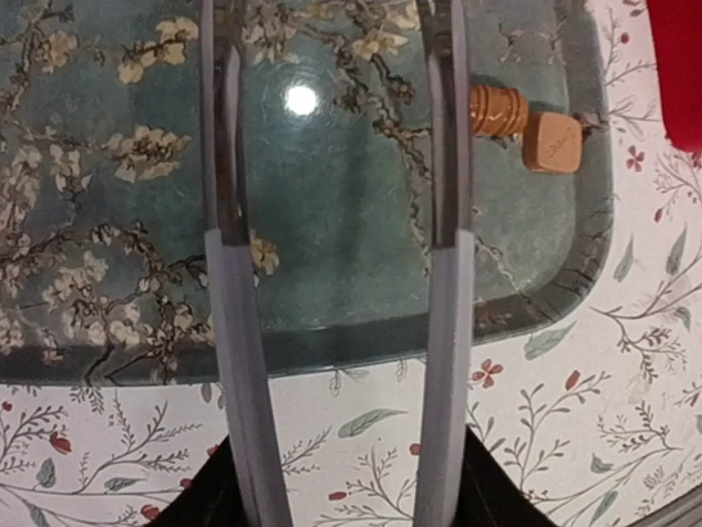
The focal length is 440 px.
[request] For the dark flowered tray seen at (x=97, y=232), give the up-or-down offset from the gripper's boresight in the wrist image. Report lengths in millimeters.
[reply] up 16
